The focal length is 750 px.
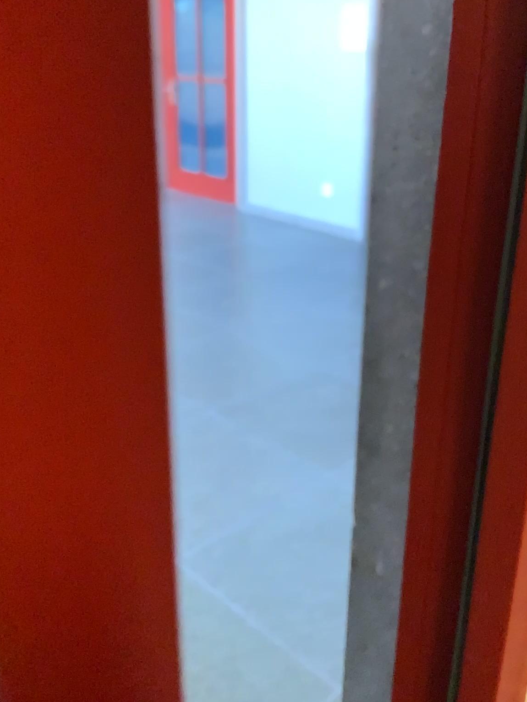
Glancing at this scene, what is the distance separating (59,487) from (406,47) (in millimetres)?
270

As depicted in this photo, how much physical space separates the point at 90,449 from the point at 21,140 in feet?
0.48

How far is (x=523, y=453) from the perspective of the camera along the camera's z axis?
10.3 inches

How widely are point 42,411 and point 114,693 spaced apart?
184 mm

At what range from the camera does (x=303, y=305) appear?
14.7 feet

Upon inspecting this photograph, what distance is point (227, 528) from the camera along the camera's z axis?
2.47m

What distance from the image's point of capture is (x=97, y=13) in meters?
0.28

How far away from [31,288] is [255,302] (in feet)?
14.2

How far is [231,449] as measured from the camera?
2.93 metres

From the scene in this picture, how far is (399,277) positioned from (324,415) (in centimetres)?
280

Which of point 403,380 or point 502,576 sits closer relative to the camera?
point 502,576

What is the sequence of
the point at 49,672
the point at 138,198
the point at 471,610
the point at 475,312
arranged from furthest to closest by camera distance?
the point at 49,672 > the point at 138,198 > the point at 471,610 > the point at 475,312

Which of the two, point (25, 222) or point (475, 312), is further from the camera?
point (25, 222)

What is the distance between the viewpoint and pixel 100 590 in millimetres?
384

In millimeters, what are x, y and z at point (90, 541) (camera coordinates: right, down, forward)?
(-84, 92, 370)

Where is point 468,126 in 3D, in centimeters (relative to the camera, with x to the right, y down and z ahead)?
(7, -8, 25)

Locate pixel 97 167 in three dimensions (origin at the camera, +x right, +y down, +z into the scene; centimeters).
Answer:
(-7, -7, 30)

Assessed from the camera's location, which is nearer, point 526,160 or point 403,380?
point 526,160

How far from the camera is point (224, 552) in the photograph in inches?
92.5

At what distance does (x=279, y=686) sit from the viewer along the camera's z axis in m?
1.89

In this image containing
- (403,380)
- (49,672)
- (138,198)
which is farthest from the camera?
(403,380)

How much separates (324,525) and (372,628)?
206 centimetres

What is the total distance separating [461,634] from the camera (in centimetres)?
29
